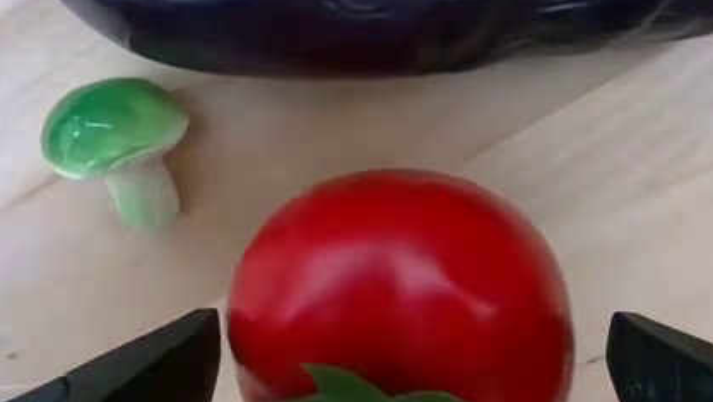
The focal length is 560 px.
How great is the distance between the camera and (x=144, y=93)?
0.121 m

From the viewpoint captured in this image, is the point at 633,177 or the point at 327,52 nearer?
the point at 327,52

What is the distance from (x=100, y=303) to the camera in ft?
0.482

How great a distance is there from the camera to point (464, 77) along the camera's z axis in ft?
0.463

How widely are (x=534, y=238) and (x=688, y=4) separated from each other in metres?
0.059

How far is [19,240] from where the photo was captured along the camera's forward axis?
13.9 cm

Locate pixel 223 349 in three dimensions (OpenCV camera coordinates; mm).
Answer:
(-38, 42, 154)

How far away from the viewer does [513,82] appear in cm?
14.3

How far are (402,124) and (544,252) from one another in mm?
51

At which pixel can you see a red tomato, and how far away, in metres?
(390,327), 0.097 metres

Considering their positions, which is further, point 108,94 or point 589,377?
point 108,94

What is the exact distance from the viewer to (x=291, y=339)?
0.100m

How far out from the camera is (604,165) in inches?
5.95

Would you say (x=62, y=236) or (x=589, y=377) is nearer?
(x=589, y=377)

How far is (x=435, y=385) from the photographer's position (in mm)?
98

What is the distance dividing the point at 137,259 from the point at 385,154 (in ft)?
0.233

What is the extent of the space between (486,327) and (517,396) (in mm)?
15

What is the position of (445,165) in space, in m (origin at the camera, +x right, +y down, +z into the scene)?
(0.023, -0.009, 0.146)
